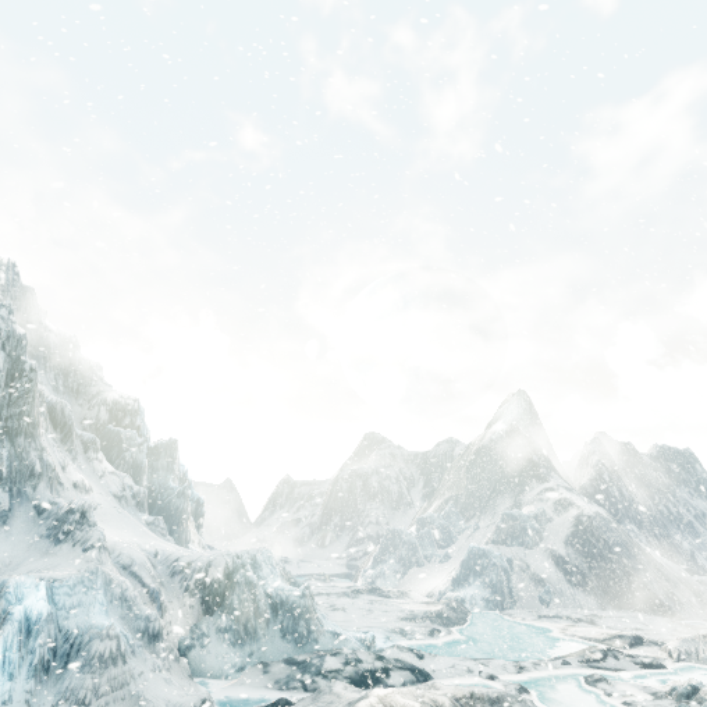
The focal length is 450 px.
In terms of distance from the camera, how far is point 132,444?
1542 inches

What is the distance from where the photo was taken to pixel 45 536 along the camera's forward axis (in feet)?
70.3

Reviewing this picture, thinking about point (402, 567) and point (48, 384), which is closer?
point (48, 384)

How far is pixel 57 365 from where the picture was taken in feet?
135

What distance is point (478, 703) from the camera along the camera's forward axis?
48.8 feet

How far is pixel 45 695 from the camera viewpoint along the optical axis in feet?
44.2

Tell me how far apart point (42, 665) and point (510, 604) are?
43.6 meters

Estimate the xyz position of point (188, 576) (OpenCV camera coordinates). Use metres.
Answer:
(-9.03, 12.31, 23.41)

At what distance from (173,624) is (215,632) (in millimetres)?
2182

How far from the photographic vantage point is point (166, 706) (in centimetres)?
1460

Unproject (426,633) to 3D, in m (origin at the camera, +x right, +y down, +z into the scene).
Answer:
(5.07, 19.75, 30.46)

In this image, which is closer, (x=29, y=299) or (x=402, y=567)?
(x=29, y=299)

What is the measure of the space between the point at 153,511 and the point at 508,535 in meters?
41.7

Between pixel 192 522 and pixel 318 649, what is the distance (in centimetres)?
2218

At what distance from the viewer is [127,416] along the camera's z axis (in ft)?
138

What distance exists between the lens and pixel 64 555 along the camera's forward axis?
20.0m

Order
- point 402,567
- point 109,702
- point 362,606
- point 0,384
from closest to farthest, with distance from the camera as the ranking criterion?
point 109,702
point 0,384
point 362,606
point 402,567

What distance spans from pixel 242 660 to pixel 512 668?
557 inches

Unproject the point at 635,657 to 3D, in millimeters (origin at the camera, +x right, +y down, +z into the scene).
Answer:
(16908, 18418, 26652)

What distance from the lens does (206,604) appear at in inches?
898

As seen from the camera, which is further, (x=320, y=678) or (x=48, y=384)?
(x=48, y=384)

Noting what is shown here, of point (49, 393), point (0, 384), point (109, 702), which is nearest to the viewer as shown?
point (109, 702)

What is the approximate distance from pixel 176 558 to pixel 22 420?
40.1 feet
